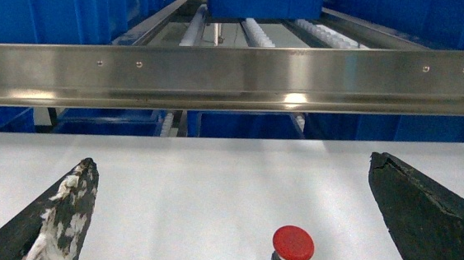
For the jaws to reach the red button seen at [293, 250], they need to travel seven centimetres to the right, twenty-one centimetres down and eleven centimetres forward.
